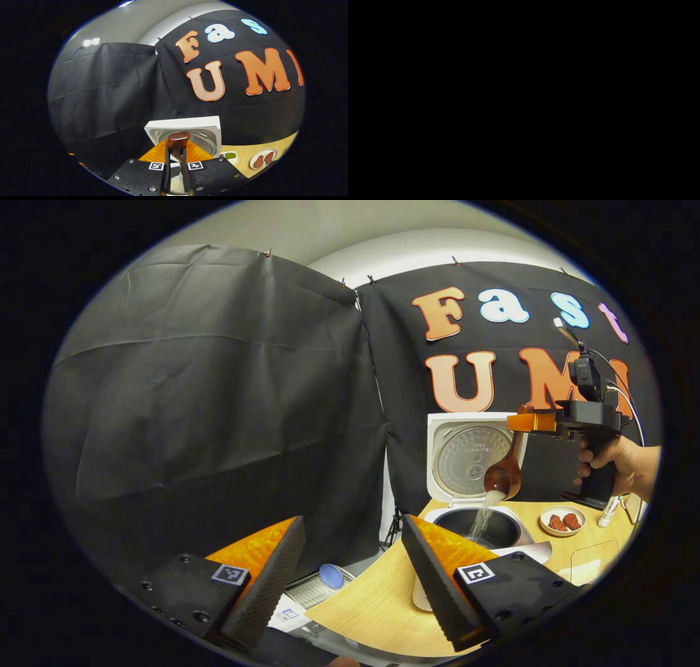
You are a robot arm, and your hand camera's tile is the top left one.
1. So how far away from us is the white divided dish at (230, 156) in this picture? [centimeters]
34.1 cm.
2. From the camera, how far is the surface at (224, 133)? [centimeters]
61.9 cm.
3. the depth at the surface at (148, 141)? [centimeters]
68.8 cm.
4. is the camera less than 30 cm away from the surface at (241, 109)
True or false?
False.
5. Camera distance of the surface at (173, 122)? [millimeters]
232 mm.
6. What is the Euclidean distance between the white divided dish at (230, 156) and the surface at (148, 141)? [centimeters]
68.2 cm.
